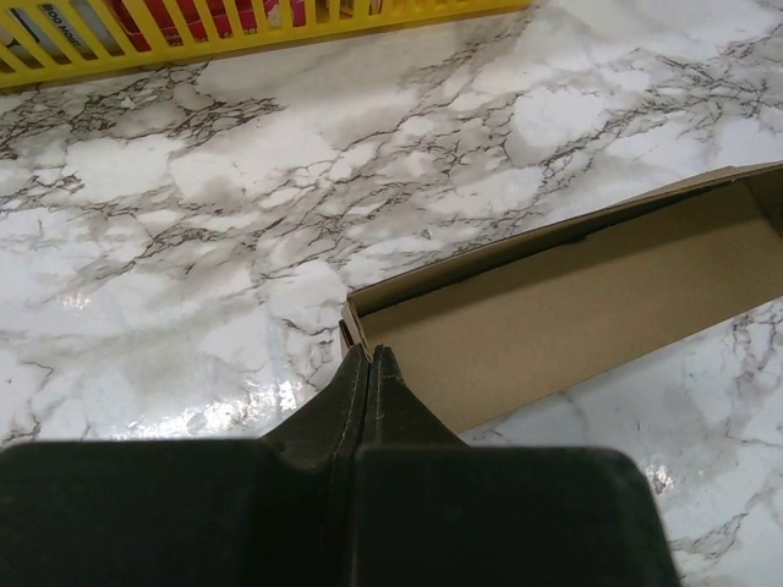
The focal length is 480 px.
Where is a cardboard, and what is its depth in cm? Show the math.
Pixel: (496, 327)
Opposite edges: (553, 225), (605, 371)
Size in pixels = √((605 - 553)² + (371 - 225)²) = 155 px
Actual size ≈ 5.8 cm
Distance from the camera = focal length × actual size / size in pixels = 480 × 5.8 / 155 = 18.0 cm
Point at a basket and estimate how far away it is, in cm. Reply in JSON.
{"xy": [58, 39], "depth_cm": 24.6}
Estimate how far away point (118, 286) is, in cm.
25.4
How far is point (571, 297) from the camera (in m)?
0.18
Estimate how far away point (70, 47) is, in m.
0.25
